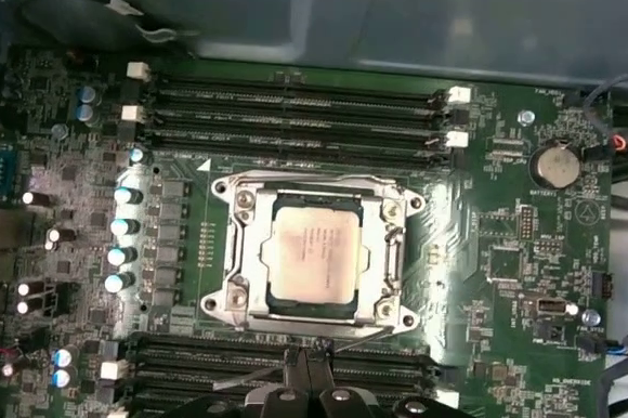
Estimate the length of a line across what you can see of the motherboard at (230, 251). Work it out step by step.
True size ≈ 29.0 cm
Opposite edges: (17, 249), (607, 255)
Apparent size = sqrt((607 - 17)^2 + (255 - 249)^2) = 590 px
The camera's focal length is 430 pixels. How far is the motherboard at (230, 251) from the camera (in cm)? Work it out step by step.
Depth = focal length * true size / apparent size = 430 * 29.0 / 590 = 21.1 cm
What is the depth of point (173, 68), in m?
0.214
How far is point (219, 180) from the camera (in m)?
0.209
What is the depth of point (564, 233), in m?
0.209
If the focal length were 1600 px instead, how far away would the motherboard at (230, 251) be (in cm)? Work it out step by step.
Depth = focal length * true size / apparent size = 1600 * 29.0 / 590 = 78.6 cm
